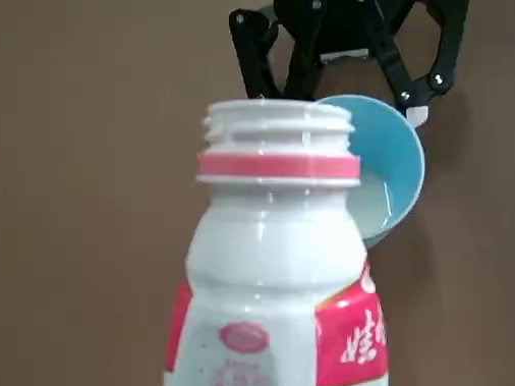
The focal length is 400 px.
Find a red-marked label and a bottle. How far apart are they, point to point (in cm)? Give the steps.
Red-marked label: at (349, 328), depth ≈ 8.8 cm
Bottle: at (275, 382), depth ≈ 8.3 cm
Difference across the image ≈ 1.9 cm
Depth difference = 8.8 - 8.3 = 0.5 cm
Straight-line distance = √(difference across the image² + depth difference²) = √(1.9² + 0.5²) = 2.0 cm
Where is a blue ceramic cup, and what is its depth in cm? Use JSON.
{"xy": [386, 143], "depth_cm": 21.3}
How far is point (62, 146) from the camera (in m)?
0.302
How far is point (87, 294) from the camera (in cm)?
27.6
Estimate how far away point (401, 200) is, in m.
0.219
